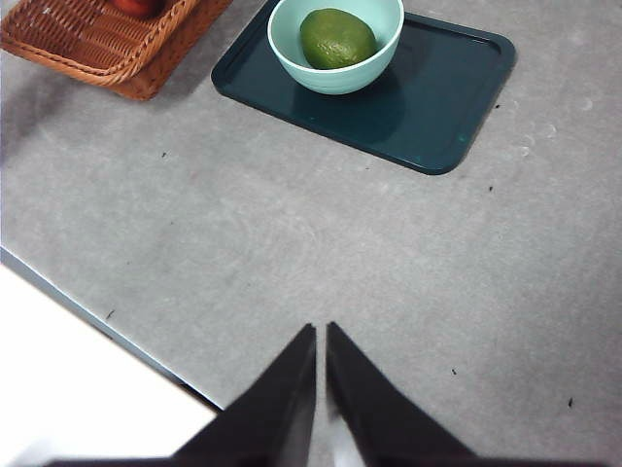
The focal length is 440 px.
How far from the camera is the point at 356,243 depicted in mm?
357

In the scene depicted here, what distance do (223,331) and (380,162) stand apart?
0.20 metres

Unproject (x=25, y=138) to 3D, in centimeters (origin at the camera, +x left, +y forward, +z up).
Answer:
(30.8, 46.2, 9.8)

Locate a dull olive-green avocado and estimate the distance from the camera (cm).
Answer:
[336,38], 38.8 cm

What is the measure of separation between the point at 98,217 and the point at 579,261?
15.89 inches

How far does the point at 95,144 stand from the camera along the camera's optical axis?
44.4cm

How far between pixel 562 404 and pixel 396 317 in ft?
0.39

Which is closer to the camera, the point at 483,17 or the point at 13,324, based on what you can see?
the point at 13,324

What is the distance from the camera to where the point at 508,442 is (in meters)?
0.28

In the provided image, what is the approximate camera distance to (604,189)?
13.61 inches

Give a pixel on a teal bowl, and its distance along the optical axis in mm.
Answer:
[379,59], 368 mm

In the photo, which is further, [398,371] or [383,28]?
[383,28]

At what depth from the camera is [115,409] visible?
32.7cm

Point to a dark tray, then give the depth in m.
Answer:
(436, 108), 0.399 m

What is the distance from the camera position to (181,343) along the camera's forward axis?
341 mm

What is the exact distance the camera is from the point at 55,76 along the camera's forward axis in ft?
1.63

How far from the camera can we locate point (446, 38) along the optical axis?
433 mm

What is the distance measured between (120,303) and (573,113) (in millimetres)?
417

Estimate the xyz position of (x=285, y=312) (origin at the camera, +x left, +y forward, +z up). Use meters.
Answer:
(0.026, 0.340, -0.063)
